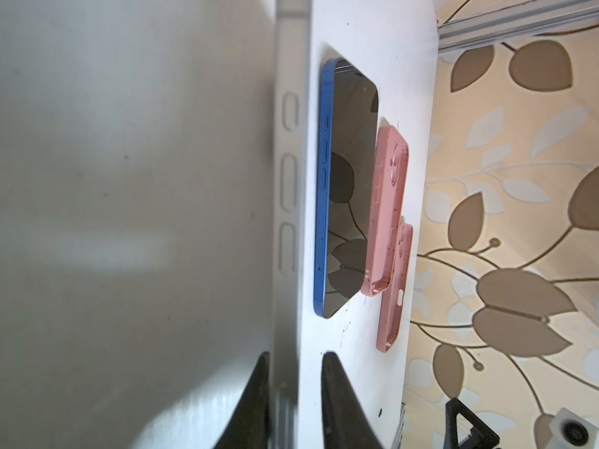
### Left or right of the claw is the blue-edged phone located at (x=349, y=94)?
Right!

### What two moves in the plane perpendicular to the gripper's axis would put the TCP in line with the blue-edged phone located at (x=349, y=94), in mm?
Move the gripper 32 millimeters to the right and 86 millimeters up.

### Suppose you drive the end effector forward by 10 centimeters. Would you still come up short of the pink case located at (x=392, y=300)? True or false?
True.

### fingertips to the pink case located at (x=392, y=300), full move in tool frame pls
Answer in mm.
Using the gripper's own axes, the move from the fingertips to the pink case located at (x=392, y=300) is 122 millimeters to the right, 139 millimeters down and 186 millimeters forward.

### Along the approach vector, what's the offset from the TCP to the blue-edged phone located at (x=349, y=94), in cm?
The blue-edged phone located at (x=349, y=94): 10.4 centimeters.

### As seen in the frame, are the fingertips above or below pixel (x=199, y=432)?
The fingertips appear above pixel (x=199, y=432) in the frame.

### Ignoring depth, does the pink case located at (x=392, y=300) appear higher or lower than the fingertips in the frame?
In the frame, the pink case located at (x=392, y=300) appears higher than the fingertips.

